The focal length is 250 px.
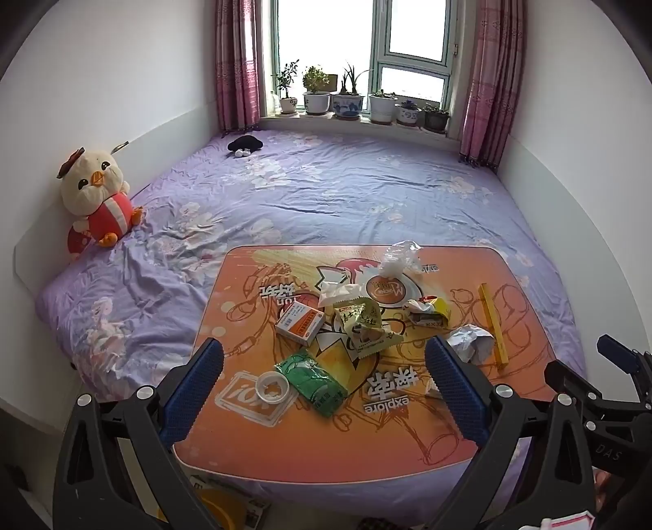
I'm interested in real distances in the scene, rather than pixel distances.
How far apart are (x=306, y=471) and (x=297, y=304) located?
0.714 ft

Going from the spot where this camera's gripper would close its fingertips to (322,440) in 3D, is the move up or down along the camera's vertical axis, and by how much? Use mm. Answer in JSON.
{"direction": "down", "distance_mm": 152}

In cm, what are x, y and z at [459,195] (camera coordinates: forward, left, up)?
(114.6, -70.8, 38.2)

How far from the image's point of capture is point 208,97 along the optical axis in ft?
4.519

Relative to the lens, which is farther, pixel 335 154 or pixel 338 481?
pixel 335 154

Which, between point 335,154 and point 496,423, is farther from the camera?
point 335,154

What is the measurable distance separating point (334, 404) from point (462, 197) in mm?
1244

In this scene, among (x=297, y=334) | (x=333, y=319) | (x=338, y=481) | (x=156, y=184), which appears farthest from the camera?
(x=156, y=184)

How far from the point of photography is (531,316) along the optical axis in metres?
0.329

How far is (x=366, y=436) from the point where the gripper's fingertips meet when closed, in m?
0.183

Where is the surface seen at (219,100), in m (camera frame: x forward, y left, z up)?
(1.446, 0.789, 1.253)

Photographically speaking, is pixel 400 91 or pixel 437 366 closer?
pixel 437 366

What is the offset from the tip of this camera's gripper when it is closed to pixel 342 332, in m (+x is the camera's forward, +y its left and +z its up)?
(0.197, -0.024, -0.052)

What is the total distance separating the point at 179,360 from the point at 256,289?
0.344 m

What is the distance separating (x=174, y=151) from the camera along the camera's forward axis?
127.4cm

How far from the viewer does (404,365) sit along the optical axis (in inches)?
11.43

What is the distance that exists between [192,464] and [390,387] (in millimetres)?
256

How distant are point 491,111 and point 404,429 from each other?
5.904ft

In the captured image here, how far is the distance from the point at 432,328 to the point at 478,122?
1.552m

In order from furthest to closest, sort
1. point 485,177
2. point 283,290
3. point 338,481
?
point 485,177 → point 283,290 → point 338,481

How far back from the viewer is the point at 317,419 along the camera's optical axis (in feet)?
0.795

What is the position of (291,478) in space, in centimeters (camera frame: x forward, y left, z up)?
(19.0, 3.5, -21.9)

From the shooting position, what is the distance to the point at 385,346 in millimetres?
290

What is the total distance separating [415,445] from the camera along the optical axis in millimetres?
214

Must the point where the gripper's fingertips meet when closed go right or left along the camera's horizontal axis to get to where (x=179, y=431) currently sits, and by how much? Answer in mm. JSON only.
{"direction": "left", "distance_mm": 51}

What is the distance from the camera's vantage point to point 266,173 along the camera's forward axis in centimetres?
124.0

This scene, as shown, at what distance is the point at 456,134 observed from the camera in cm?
141.3
